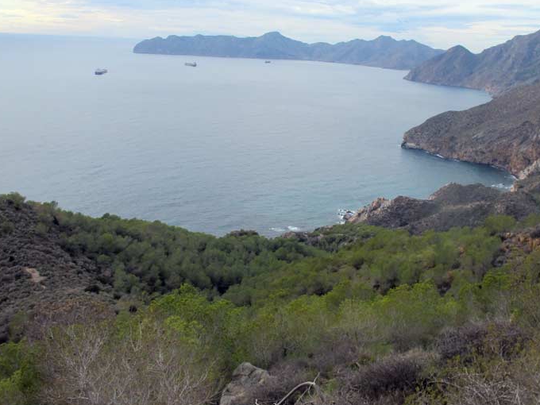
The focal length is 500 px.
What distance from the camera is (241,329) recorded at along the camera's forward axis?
14894mm

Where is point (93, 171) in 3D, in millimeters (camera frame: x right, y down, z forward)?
(-22457, -3972, 65831)

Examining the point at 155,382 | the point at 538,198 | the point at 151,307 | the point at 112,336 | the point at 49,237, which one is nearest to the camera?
the point at 155,382

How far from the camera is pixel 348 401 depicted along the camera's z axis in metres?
5.79

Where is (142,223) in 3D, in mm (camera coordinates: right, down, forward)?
(-9858, 1663, 39785)

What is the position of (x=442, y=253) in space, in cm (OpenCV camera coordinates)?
(944, 281, 2664)

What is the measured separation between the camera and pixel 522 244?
83.2 feet

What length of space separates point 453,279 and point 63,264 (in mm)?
21507

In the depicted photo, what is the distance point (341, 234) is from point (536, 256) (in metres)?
30.2

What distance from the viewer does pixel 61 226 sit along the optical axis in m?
33.4

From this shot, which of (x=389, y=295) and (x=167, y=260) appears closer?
(x=389, y=295)

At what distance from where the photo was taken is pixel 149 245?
113 feet

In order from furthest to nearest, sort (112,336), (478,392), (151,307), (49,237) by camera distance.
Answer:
(49,237) → (151,307) → (112,336) → (478,392)

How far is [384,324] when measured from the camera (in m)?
13.8

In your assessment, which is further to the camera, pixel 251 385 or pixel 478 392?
pixel 251 385

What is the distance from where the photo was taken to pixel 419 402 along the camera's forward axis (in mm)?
6986

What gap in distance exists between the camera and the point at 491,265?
23903 millimetres

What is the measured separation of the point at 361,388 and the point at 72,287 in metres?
21.8

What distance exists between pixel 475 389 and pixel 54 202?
115ft

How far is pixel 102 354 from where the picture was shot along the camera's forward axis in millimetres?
10600

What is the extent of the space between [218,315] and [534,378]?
1059 cm

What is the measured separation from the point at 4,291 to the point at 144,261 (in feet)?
28.3

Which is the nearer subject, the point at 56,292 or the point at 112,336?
the point at 112,336
